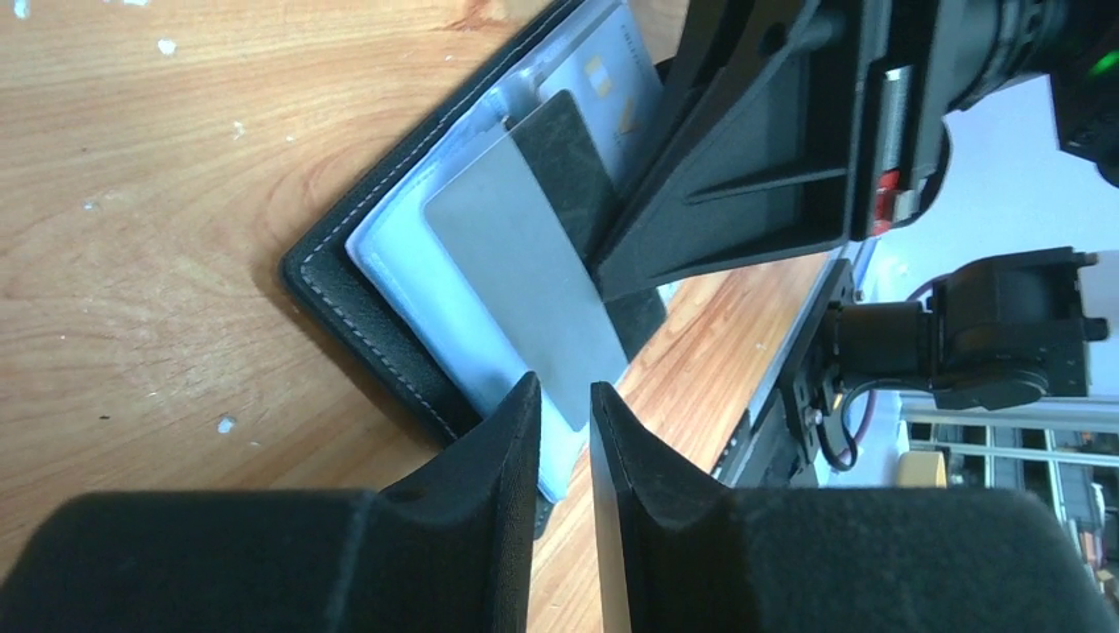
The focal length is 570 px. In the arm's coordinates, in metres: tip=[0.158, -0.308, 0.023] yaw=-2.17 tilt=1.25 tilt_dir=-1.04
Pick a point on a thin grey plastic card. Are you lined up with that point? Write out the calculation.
Thin grey plastic card: pixel (521, 277)
Where the gripper would land, going straight down: (513, 393)
Error right in the image ≈ -0.013 m
Error up in the image ≈ 0.029 m
Image right, in the arm's axes = (cos(yaw), sin(yaw)) = (cos(-2.17), sin(-2.17)) = (-0.564, -0.826)
Image up, in the arm's axes = (-sin(yaw), cos(yaw)) = (0.826, -0.564)
Move = error right × image right + error up × image up = -0.013 × (-0.564, -0.826) + 0.029 × (0.826, -0.564) = (0.031, -0.006) m
Target = tip + move = (0.158, -0.308) + (0.031, -0.006) = (0.189, -0.314) m
Distance to move = √(0.031² + (-0.006)²) = 0.032 m
Lined up (within 0.02 m)? 0.032 ≥ 0.02, so no
